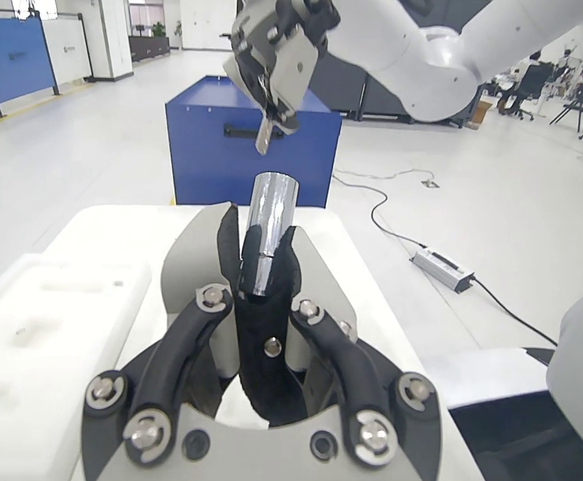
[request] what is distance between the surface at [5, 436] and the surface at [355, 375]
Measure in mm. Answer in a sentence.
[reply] The vector from the surface at [5, 436] to the surface at [355, 375] has a length of 345 millimeters.
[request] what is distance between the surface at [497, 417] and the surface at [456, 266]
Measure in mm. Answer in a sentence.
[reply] The vector from the surface at [497, 417] to the surface at [456, 266] has a length of 1035 millimeters.
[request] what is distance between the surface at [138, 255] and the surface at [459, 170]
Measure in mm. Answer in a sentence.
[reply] The vector from the surface at [138, 255] to the surface at [459, 170] has a length of 3251 millimeters.
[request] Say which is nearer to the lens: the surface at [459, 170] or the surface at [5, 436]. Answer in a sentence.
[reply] Comparing the surface at [459, 170] and the surface at [5, 436], the smaller distance from the camera belongs to the surface at [5, 436].
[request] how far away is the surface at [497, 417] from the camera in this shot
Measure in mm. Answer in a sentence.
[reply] The distance between the lens and the surface at [497, 417] is 649 millimeters.
